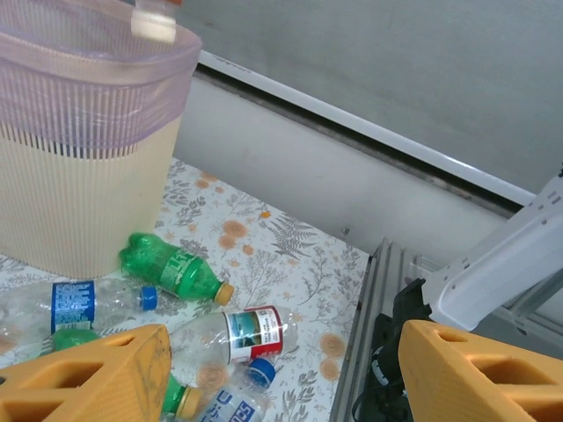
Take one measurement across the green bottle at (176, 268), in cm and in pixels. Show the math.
True size ≈ 5.9 cm
Edges: (167, 291), (185, 250)
Apparent size = sqrt((185 - 167)^2 + (291 - 250)^2) = 45 px
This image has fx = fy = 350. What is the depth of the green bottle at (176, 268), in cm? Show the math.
Distance = focal length * true size / apparent size = 350 * 5.9 / 45 = 45.9 cm
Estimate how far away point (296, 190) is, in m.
0.857
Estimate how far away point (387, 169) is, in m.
0.751
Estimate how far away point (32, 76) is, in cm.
29.1
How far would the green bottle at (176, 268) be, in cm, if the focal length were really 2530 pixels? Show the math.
Distance = focal length * true size / apparent size = 2530 * 5.9 / 45 = 331.7 cm
